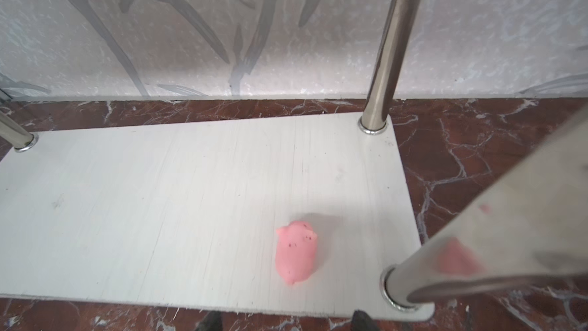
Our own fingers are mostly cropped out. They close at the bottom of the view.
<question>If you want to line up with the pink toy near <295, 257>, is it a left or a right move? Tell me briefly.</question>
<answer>right</answer>
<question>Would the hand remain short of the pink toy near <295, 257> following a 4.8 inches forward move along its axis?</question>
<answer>no</answer>
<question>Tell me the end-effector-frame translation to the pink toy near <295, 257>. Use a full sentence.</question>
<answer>Move 0.4 inches to the right, 1.0 inches down and 2.6 inches forward.</answer>
